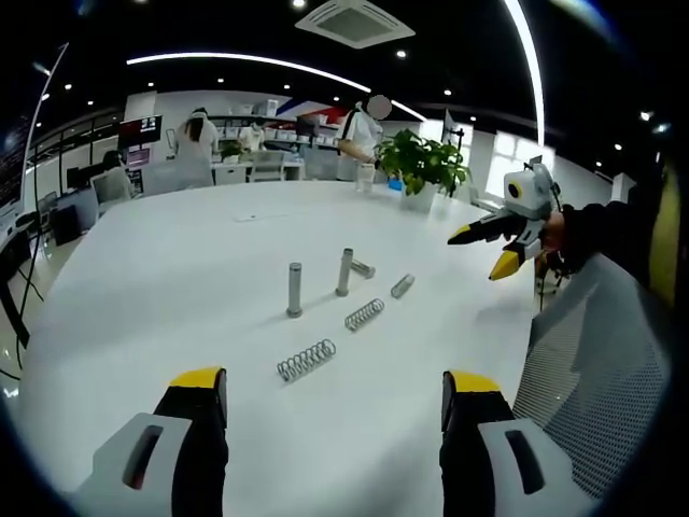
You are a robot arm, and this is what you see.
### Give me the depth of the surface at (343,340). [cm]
21.1 cm.

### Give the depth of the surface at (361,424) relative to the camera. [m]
0.134 m.

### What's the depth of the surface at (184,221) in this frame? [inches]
17.8 in.

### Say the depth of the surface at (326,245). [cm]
41.7 cm.

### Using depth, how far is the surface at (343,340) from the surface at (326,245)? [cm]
23.6 cm.

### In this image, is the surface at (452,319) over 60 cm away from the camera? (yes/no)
No.

